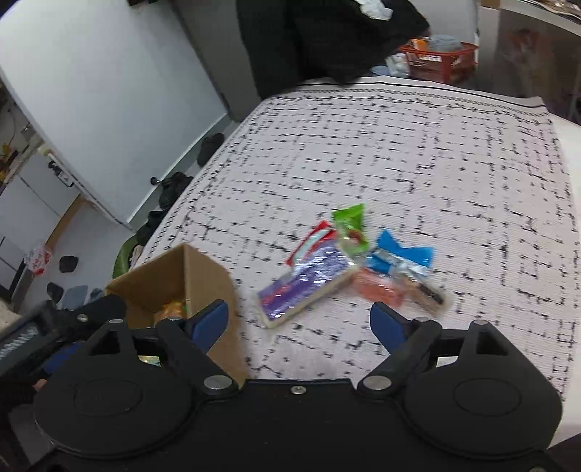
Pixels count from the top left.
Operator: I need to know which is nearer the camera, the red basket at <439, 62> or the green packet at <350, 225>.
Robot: the green packet
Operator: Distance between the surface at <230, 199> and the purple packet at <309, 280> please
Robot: 23 centimeters
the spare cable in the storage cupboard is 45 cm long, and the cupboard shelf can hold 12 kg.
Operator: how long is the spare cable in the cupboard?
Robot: the spare cable is 45 cm long.
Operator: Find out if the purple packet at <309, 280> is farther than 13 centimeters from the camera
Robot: yep
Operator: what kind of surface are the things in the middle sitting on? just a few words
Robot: a white table covering with dark speckles
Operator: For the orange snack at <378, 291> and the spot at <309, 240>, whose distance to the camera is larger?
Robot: the spot at <309, 240>
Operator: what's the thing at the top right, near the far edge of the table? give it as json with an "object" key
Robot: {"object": "red basket"}
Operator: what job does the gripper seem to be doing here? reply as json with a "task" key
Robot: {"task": "picking up snack packets and putting them in a box"}
